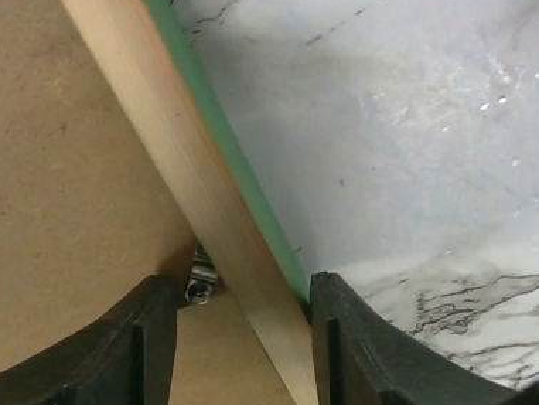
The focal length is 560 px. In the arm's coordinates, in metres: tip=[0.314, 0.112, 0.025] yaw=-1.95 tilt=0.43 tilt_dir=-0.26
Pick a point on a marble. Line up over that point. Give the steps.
Marble: at (459, 63)
Going straight down, the gripper lands at: (244, 287)
Error right in the image ≈ 0.052 m
Error up in the image ≈ 0.056 m
Image right, in the arm's axes = (cos(yaw), sin(yaw)) = (cos(-1.95), sin(-1.95)) = (-0.370, -0.929)
Image up, in the arm's axes = (-sin(yaw), cos(yaw)) = (0.929, -0.370)
Move = error right × image right + error up × image up = 0.052 × (-0.370, -0.929) + 0.056 × (0.929, -0.370) = (0.033, -0.069) m
Target = tip + move = (0.314, 0.112) + (0.033, -0.069) = (0.347, 0.043) m
Distance to move = √(0.033² + (-0.069)²) = 0.076 m
Lined up already (within 0.02 m)? 0.076 ≥ 0.02, so no
